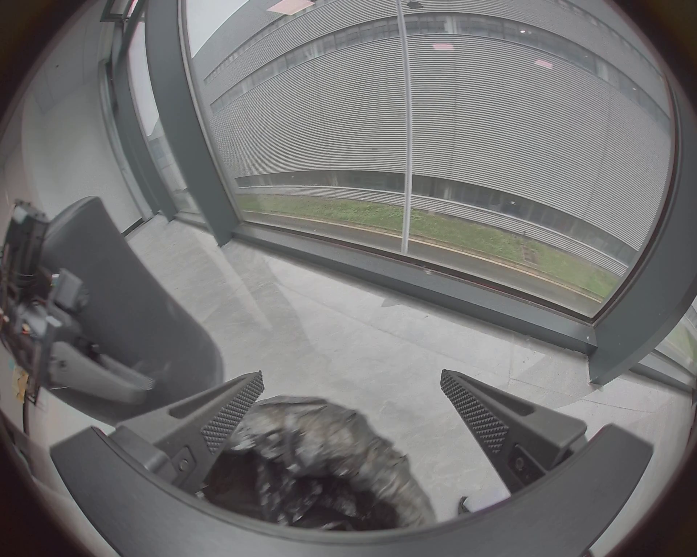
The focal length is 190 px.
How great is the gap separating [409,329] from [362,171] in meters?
0.37

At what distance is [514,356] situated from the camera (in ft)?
0.97

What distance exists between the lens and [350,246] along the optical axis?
0.56m

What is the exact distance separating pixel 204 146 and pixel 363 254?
0.76 m

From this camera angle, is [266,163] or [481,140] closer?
[481,140]

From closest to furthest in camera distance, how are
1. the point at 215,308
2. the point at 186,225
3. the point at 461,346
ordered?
the point at 461,346 < the point at 215,308 < the point at 186,225

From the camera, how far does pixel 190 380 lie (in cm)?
24.3

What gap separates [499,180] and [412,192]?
0.591ft

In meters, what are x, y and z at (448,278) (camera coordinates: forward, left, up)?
(0.414, -0.239, 0.003)

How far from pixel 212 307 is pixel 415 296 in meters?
0.60

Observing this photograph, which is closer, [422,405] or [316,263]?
[422,405]

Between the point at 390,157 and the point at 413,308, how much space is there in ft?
1.12

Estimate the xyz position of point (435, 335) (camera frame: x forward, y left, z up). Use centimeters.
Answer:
(36.9, -18.5, -11.8)

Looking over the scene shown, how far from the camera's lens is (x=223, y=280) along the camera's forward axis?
1.938 ft

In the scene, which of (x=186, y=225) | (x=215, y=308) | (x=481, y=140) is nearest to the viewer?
(x=481, y=140)

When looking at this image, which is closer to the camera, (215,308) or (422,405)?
(422,405)

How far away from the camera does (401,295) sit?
455mm

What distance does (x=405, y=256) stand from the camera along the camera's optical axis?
482mm

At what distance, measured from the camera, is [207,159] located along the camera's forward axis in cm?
55.4

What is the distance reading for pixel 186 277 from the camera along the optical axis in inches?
25.69

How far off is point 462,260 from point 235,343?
601 millimetres

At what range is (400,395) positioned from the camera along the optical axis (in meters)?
0.30

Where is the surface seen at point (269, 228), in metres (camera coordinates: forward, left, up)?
(0.723, 0.327, 0.213)
